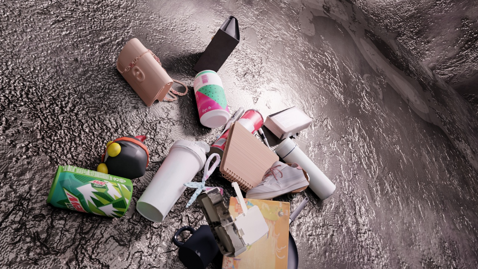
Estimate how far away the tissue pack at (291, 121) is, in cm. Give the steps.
Edges: (269, 130), (308, 116)
Real span parallel to the image plane: about 14.9 cm
Span in the image = sqrt((308 - 269)^2 + (130 - 116)^2) = 41 px
Focal length: about 340 px
Distance from the camera = focal length * real span / span in the image = 340 * 14.9 / 41 = 123.6 cm
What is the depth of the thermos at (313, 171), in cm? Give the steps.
Edges: (280, 142), (331, 195)
Real span parallel to the image plane: about 24.0 cm
Span in the image = sqrt((331 - 280)^2 + (195 - 142)^2) = 74 px
Distance from the camera = focal length * real span / span in the image = 340 * 24.0 / 74 = 110.3 cm
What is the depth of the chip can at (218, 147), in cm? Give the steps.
Edges: (210, 155), (260, 113)
Real span parallel to the image plane: about 19.5 cm
Span in the image = sqrt((260 - 210)^2 + (155 - 113)^2) = 65 px
Distance from the camera = focal length * real span / span in the image = 340 * 19.5 / 65 = 102.0 cm
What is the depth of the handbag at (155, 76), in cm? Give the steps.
Edges: (123, 47), (177, 99)
Real span parallel to the image plane: about 21.1 cm
Span in the image = sqrt((177 - 123)^2 + (99 - 47)^2) = 75 px
Distance from the camera = focal length * real span / span in the image = 340 * 21.1 / 75 = 95.7 cm
